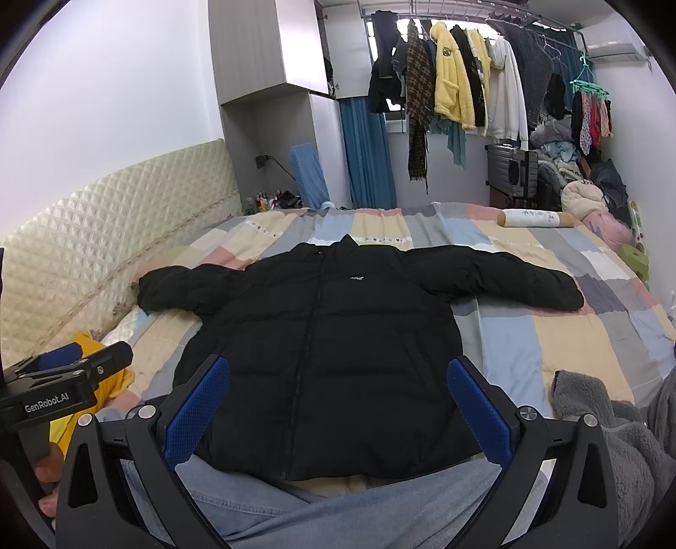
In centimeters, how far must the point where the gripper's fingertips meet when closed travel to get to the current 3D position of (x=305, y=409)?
22.8

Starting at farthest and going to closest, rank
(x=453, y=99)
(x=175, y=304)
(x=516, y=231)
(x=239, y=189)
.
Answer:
(x=239, y=189), (x=453, y=99), (x=516, y=231), (x=175, y=304)

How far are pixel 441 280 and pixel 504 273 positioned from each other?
14.6 centimetres

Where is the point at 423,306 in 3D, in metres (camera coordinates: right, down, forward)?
(0.172, 0.051, 0.488)

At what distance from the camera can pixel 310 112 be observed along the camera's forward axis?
53.96 inches

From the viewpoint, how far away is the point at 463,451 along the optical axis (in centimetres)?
22.7

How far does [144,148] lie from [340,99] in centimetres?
168.2

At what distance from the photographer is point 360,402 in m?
0.321

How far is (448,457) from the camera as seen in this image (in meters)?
0.226

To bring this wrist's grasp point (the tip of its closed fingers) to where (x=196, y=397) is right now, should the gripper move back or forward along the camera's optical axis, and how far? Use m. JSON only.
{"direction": "back", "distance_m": 0.050}

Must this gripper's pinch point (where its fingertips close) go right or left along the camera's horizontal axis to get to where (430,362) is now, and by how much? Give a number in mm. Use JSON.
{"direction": "right", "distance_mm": 145}

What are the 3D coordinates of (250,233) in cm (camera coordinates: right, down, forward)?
(-34.4, -18.8, 99.3)

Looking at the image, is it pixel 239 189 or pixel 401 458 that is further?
pixel 239 189

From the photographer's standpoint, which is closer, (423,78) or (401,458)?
(401,458)

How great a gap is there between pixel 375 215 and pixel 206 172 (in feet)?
2.807

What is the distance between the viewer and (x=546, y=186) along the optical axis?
138.1 centimetres

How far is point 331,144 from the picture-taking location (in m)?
1.758

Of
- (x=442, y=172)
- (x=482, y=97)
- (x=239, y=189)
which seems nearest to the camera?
(x=482, y=97)

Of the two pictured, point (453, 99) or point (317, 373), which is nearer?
point (317, 373)

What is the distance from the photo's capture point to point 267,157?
157.1cm

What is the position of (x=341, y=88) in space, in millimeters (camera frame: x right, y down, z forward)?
(46, -1632, 1756)

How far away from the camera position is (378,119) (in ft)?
6.259

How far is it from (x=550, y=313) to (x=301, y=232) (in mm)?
884

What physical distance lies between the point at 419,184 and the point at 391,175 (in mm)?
293

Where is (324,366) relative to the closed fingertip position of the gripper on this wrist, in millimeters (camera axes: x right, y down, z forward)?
(-19, 99, 264)

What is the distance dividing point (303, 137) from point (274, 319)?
1.376 meters

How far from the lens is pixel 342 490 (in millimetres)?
240
